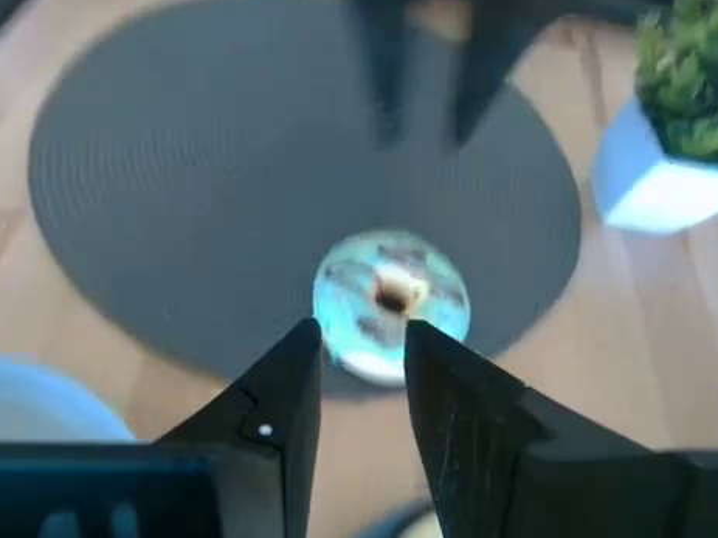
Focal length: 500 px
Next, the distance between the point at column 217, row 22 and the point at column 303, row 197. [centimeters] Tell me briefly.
It comes to 19.5 cm.
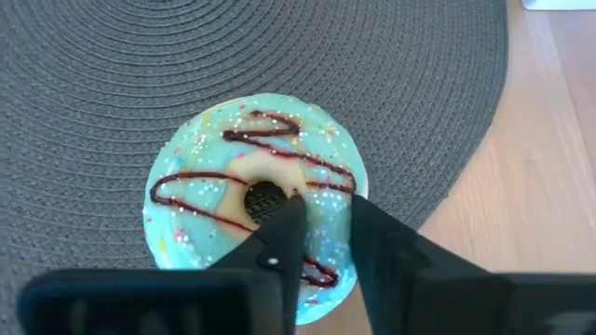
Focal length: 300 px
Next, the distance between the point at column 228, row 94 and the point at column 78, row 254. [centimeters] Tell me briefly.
It comes to 8.5 cm.
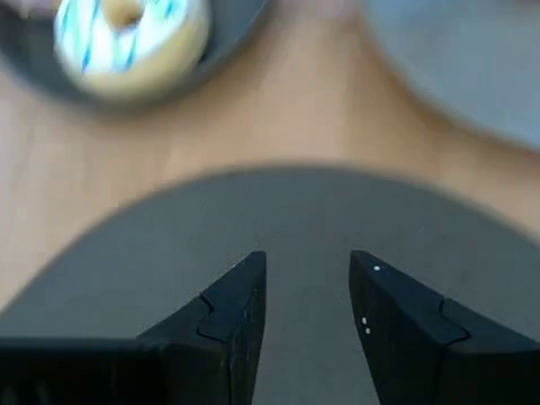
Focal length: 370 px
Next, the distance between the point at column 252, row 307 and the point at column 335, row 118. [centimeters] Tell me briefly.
It comes to 14.0 cm.
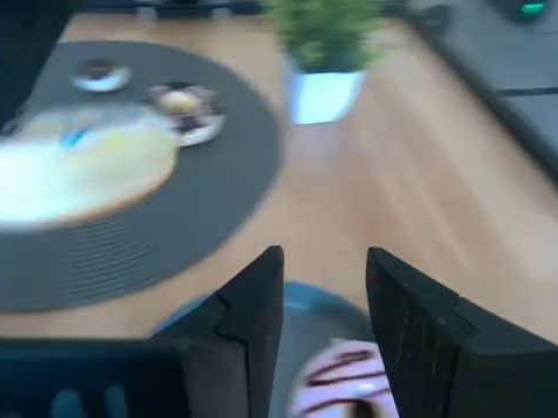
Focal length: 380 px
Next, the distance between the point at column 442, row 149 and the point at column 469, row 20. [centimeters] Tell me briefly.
It comes to 296.5 cm.
